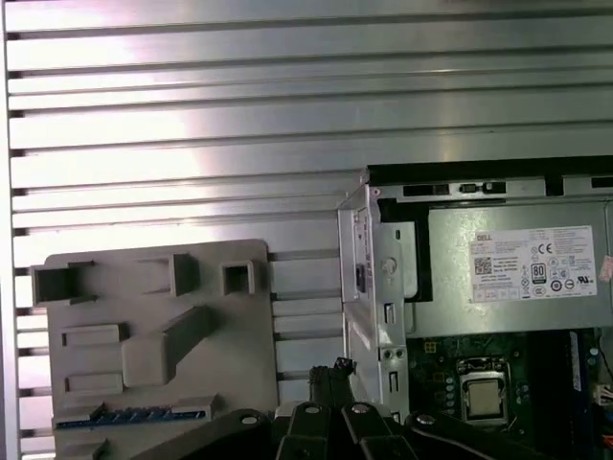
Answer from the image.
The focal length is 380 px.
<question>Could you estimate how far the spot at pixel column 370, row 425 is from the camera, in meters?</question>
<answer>0.11</answer>
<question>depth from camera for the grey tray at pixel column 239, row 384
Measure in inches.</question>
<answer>15</answer>
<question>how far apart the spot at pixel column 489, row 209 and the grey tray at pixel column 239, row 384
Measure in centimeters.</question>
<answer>28</answer>
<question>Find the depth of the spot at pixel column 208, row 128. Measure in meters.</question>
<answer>0.38</answer>
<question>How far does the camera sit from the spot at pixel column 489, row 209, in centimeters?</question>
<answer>23</answer>
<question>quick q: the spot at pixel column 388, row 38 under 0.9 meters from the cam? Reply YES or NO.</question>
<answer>YES.</answer>
